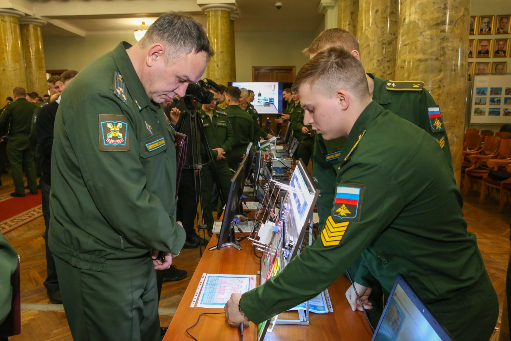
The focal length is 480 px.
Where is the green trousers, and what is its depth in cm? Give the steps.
Pixel: (110, 302)
Opposite edges: (60, 291), (157, 314)
Size in the image = sqrt((157 - 60)^2 + (314 - 291)^2) = 100 px
Physical size: about 36.7 cm
Distance from the camera = focal length * physical size / size in the image = 480 * 36.7 / 100 = 176.2 cm
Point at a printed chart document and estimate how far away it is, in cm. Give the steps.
Pixel: (222, 289)
Opposite edges: (198, 297), (255, 276)
Size in the image = sqrt((255 - 198)^2 + (297 - 276)^2) = 61 px
Physical size: about 24.6 cm
Distance from the camera = focal length * physical size / size in the image = 480 * 24.6 / 61 = 193.6 cm
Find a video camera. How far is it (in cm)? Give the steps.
Pixel: (200, 92)
Opposite edges: (184, 102), (216, 83)
Size in the image = sqrt((216 - 184)^2 + (102 - 83)^2) = 37 px
Physical size: about 24.5 cm
Distance from the camera = focal length * physical size / size in the image = 480 * 24.5 / 37 = 317.8 cm
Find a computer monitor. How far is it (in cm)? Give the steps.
Pixel: (232, 208)
Opposite edges: (224, 246), (245, 154)
Size in the image = sqrt((245 - 224)^2 + (246 - 154)^2) = 94 px
Physical size: about 45.6 cm
Distance from the camera = focal length * physical size / size in the image = 480 * 45.6 / 94 = 232.9 cm
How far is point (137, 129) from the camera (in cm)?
172.7
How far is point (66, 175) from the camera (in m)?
1.690
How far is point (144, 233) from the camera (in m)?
1.674
